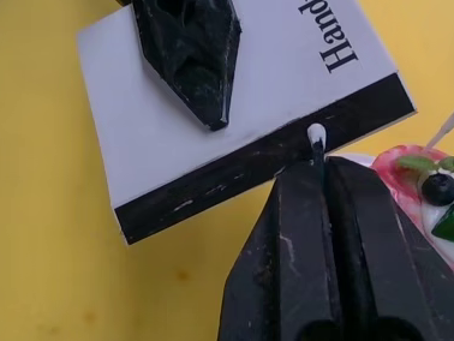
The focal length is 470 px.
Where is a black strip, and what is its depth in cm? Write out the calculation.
Position in the image: (380, 103)
Edges: (121, 226), (405, 92)
Size in the image = sqrt((405 - 121)^2 + (226 - 92)^2) = 314 px
Real size: about 7.6 cm
Distance from the camera = focal length * real size / size in the image = 470 * 7.6 / 314 = 11.4 cm
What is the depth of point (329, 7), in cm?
12.4
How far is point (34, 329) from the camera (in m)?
0.19
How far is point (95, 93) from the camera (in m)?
0.13
